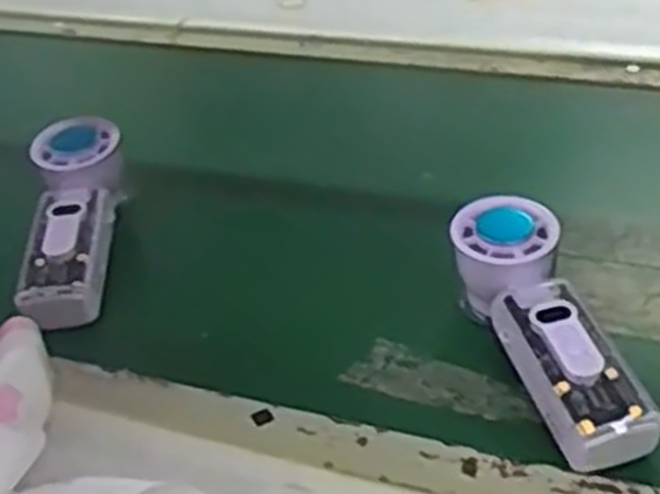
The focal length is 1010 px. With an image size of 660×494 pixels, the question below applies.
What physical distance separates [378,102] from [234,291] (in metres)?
0.302

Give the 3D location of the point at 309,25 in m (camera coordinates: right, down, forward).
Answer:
(-0.020, -0.210, 0.958)

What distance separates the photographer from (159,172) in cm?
71.2

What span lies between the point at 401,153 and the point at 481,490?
1.513 feet

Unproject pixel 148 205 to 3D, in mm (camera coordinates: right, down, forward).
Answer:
(-125, -28, 700)

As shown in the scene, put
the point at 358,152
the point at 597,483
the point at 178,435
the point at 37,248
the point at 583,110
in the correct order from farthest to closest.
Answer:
the point at 358,152
the point at 583,110
the point at 37,248
the point at 178,435
the point at 597,483

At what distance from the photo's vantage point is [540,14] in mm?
930

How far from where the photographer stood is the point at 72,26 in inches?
41.15

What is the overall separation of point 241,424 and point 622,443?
0.624 ft

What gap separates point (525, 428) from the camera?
0.507 meters

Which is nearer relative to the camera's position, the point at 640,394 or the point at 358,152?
the point at 640,394

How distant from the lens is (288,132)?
964mm

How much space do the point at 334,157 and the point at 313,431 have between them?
1.504 feet

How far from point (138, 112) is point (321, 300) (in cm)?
40.2

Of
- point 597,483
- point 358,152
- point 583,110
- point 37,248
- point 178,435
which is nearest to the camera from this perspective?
point 597,483

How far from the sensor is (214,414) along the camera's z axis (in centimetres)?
53.1

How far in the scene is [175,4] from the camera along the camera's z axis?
103.7 centimetres

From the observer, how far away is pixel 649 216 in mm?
821

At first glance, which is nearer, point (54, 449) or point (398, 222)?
point (54, 449)

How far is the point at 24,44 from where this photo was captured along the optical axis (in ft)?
3.134

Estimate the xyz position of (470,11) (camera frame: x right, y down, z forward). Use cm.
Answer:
(13.2, -22.2, 94.8)

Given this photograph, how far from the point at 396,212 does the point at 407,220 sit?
10mm

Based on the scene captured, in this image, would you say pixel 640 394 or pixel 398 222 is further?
pixel 398 222
